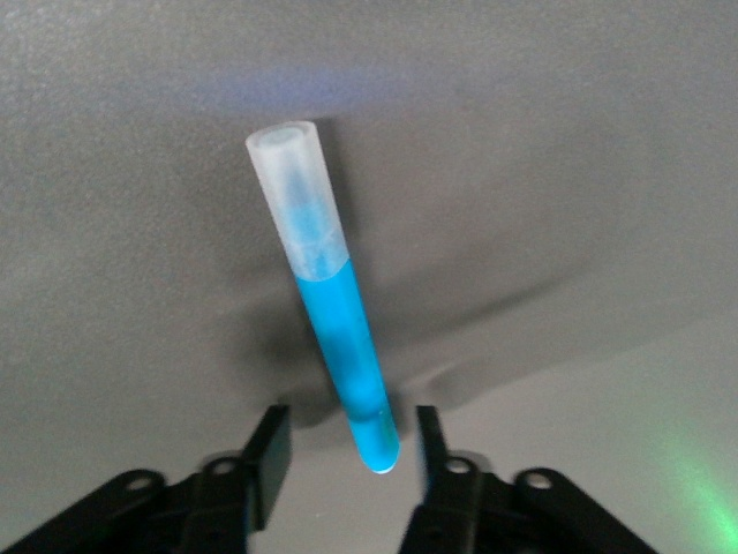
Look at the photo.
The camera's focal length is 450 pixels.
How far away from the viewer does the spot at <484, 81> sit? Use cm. I'd estimate 10.3 centimeters.
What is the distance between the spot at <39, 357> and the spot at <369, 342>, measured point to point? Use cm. Close to 9.9 centimeters.
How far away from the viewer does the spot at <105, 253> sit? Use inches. 4.5 inches or so.
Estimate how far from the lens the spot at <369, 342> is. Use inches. It's about 5.4 inches away.
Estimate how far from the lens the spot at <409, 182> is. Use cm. 11.6 centimeters, roughly.
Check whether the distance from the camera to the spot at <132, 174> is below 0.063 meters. No.
